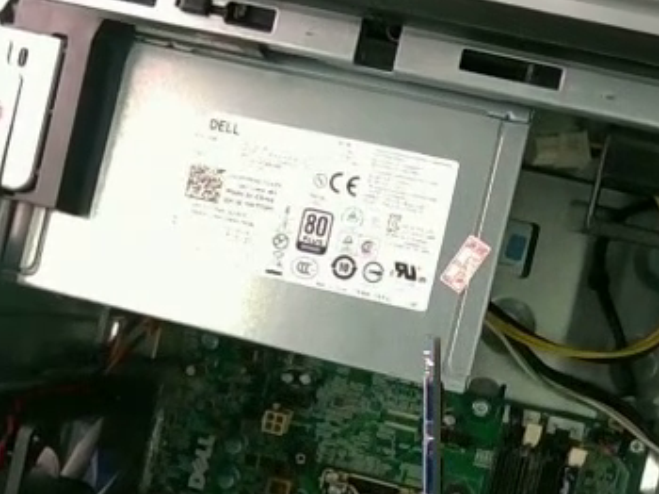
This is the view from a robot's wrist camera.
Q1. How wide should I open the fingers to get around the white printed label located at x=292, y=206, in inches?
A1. 1.7 in

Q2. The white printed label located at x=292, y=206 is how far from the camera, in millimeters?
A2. 210 mm

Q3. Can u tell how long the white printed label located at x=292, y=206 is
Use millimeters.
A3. 77 mm

